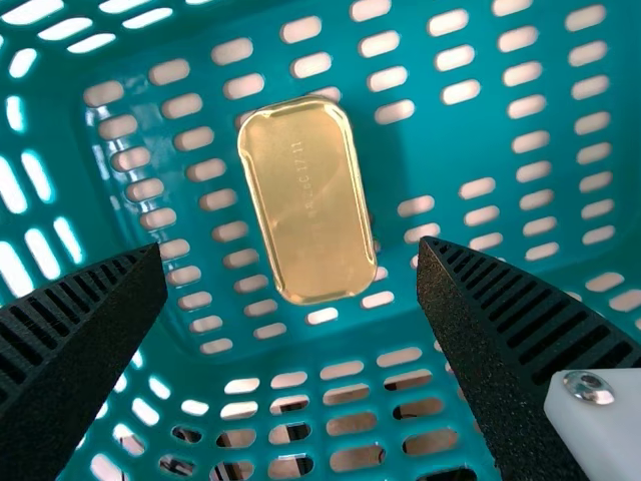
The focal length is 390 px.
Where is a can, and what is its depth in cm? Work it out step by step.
Pixel: (308, 199)
Endpoints: (285, 102), (334, 299)
Size in pixels = sqrt((334 - 285)**2 + (299 - 102)**2) = 203 px
Actual size ~ 9.1 cm
Depth = focal length * actual size / size in pixels = 390 * 9.1 / 203 = 17.5 cm
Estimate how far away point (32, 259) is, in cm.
17.8
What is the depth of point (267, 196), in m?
0.17
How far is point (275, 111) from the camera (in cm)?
15.8
